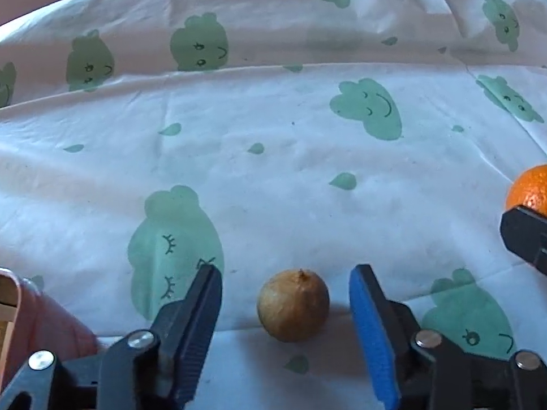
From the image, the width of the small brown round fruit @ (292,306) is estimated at 24 mm.
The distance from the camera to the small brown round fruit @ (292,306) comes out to 104 mm.
